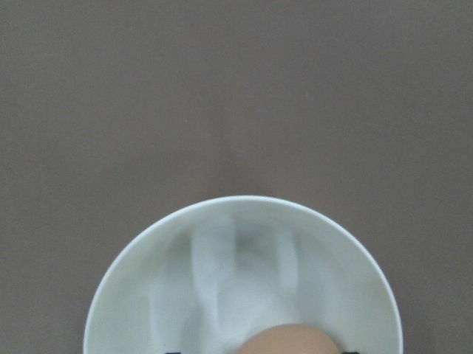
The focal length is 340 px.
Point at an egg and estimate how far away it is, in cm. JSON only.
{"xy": [284, 338], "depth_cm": 15.6}
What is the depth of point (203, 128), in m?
0.172
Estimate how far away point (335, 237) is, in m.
0.152
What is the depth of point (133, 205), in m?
0.172
